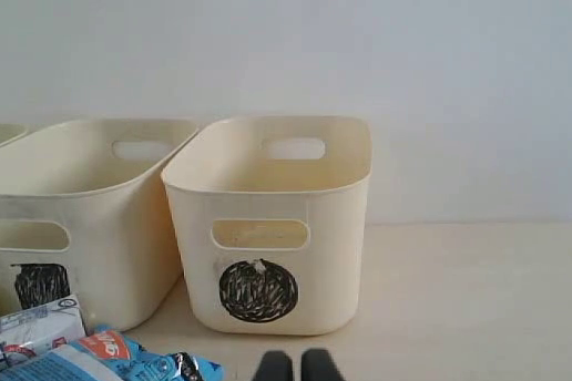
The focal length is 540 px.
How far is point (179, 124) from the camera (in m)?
0.63
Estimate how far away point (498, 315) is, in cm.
51.0
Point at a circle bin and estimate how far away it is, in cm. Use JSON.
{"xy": [248, 215], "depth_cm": 42.3}
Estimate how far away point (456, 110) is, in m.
0.62
